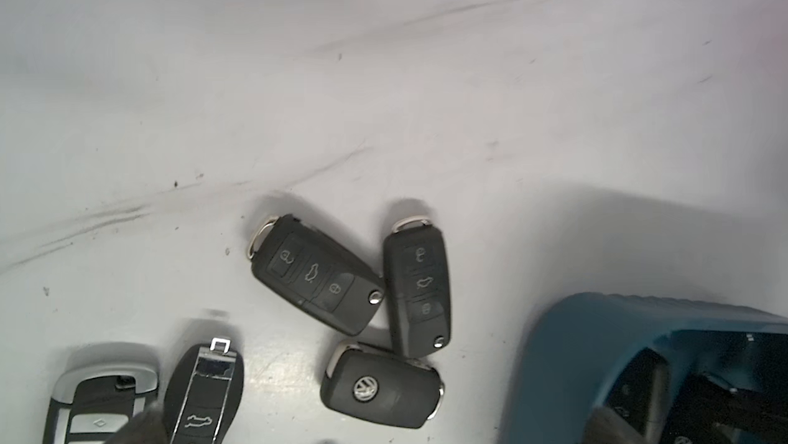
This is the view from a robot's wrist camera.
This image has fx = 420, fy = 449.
Ignoring sideways offset, the slim black key at 304,264 is ahead of the fingertips along the approach axis by 96 mm.
With the gripper as reference, the slim black key at 304,264 sits to the left.
